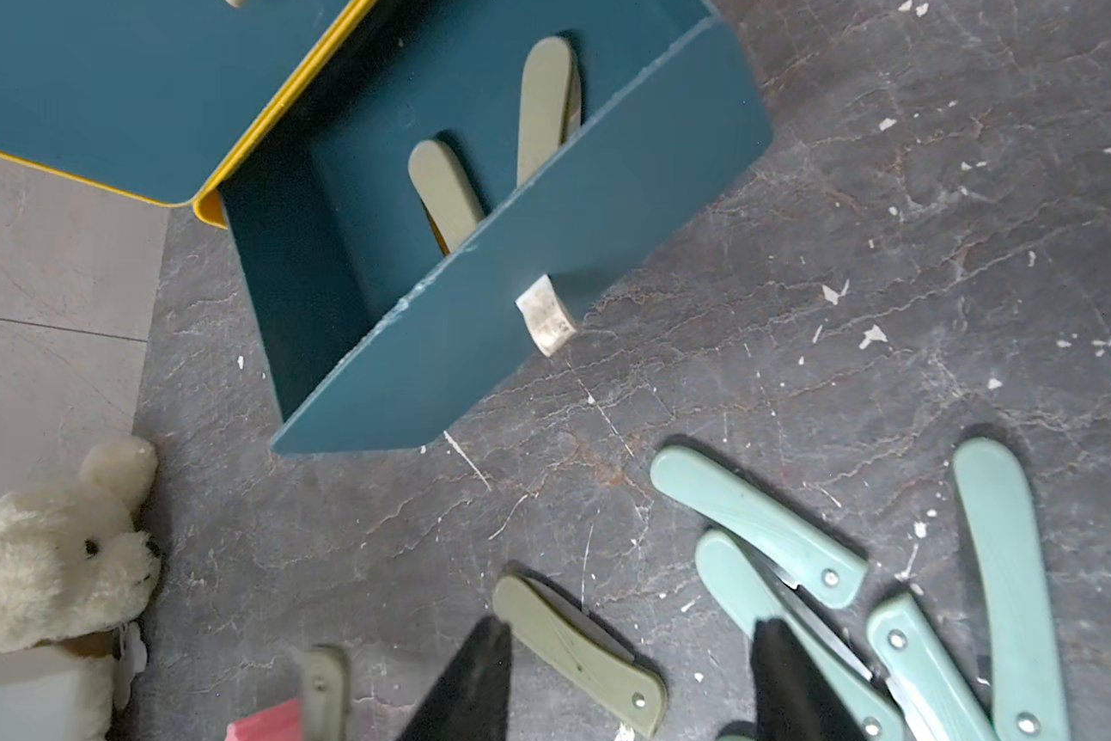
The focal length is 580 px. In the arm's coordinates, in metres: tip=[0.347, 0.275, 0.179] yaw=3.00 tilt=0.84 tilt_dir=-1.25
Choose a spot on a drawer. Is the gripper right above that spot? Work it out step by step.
Drawer: at (396, 335)
Spot straight below the gripper: (818, 550)
Gap right in the image ≈ -0.094 m
Gap up in the image ≈ 0.062 m
Image right, in the arm's axes = (cos(yaw), sin(yaw)) = (cos(3.00), sin(3.00)) = (-0.990, 0.141)
Image up, in the arm's axes = (-sin(yaw), cos(yaw)) = (-0.141, -0.990)
Move = gap right * image right + gap up * image up = -0.094 * (-0.990, 0.141) + 0.062 * (-0.141, -0.990) = (0.084, -0.075) m
Target = tip + move = (0.347, 0.275) + (0.084, -0.075) = (0.431, 0.200) m
Distance to move = sqrt(0.084^2 + (-0.075)^2) = 0.113 m
Lined up (within 0.02 m)? 0.113 >= 0.02, so no
